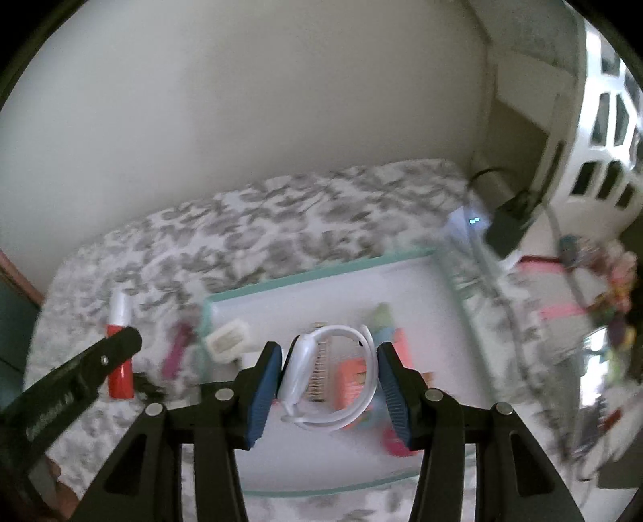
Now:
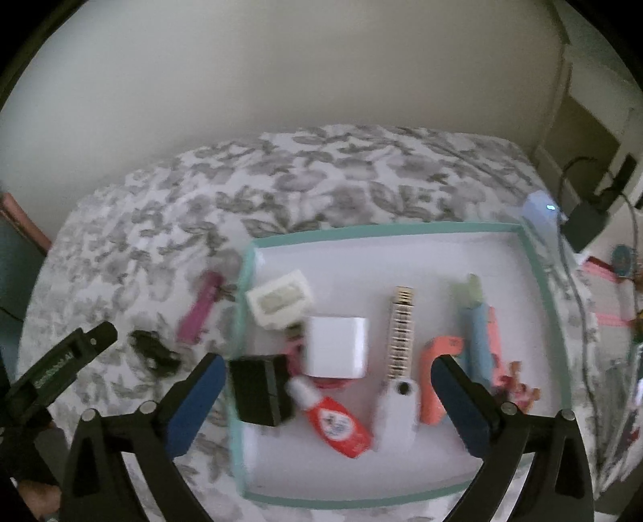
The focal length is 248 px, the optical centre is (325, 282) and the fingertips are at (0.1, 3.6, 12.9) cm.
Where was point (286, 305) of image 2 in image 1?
[232, 345]
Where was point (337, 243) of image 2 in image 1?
[268, 293]
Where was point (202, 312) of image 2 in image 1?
[177, 355]
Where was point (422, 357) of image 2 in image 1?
[337, 374]
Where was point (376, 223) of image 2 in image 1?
[302, 270]
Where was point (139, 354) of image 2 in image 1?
[133, 390]
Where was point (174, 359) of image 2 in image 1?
[160, 392]
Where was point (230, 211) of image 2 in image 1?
[192, 271]
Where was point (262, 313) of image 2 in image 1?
[215, 352]
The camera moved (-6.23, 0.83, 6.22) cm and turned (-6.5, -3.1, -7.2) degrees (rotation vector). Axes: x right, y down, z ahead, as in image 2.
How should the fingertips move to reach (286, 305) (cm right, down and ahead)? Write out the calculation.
In image 1: (232, 345)
Lens distortion: too large to triangulate
Estimated depth: about 20.0 cm
Right of the camera = (x - centre x) * depth / focal length = (286 - 325) * 20.0 / 248 = -3.1 cm
Down from the camera = (y - centre y) * depth / focal length = (305 - 282) * 20.0 / 248 = 1.9 cm
From the fingertips = (right, down, depth) - fingertips = (-3.1, 1.9, 20.0) - (0.1, 3.6, 12.9) = (-3.2, -1.7, 7.1) cm
Between the fingers? no
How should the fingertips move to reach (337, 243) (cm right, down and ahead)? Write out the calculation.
In image 1: (268, 293)
Lens distortion: small
Without the rotation = (268, 293) rotated by (6.5, 3.1, 7.2) degrees = (283, 259)
Parallax in x = 283 - 337 = -54 px
Pixels from centre = 283 - 325 = -42 px
Depth = (focal length * move right - pixels from centre * move ahead) / parallax = (248 * (-6.23) - (-42) * 6.22) / (-54) = (-1545.04 - (-261.24)) / (-54) = -1283.8 / (-54) = 23.8 cm
Right of the camera = (x - centre x) * depth / focal length = (337 - 325) * 23.8 / 248 = 1.2 cm
Down from the camera = (y - centre y) * depth / focal length = (243 - 282) * 23.8 / 248 = -3.7 cm
From the fingertips = (right, down, depth) - fingertips = (1.2, -3.7, 23.8) - (0.1, 3.6, 12.9) = (1.1, -7.3, 10.9) cm
Between the fingers? no
